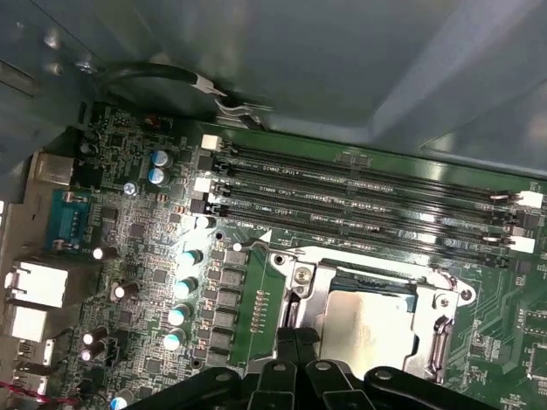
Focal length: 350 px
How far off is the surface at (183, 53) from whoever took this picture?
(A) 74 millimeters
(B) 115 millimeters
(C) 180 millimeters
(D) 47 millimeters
(B)
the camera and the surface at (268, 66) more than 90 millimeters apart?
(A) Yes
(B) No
(A)
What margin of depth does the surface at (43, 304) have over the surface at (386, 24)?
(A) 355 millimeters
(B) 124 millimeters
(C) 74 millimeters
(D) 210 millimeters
(C)
